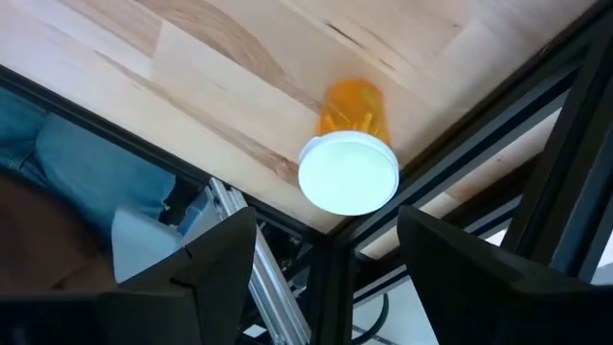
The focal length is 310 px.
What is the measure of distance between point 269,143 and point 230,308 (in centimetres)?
15.1

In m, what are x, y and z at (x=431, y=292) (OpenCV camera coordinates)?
(0.036, 0.034, 0.086)

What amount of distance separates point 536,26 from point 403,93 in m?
0.07

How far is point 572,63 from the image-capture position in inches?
5.28

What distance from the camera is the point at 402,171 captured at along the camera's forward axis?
0.21 m

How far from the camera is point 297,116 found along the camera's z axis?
0.20 meters

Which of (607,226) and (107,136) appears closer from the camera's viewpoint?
(607,226)

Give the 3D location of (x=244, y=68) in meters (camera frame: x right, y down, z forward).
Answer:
(-0.035, -0.060, 0.184)

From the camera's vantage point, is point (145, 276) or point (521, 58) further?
point (521, 58)

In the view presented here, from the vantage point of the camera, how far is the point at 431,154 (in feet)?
0.64

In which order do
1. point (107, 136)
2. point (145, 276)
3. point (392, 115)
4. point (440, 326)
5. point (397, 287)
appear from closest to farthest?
1. point (145, 276)
2. point (440, 326)
3. point (392, 115)
4. point (107, 136)
5. point (397, 287)

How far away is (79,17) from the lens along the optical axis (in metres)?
0.18

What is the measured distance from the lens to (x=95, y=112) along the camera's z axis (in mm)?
230

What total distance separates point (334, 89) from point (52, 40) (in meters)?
0.18

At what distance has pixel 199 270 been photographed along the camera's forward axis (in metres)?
0.06

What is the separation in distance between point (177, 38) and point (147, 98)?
5.4 centimetres

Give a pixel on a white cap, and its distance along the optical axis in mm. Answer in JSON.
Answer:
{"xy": [350, 168], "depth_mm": 139}

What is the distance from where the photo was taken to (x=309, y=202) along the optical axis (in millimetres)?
250
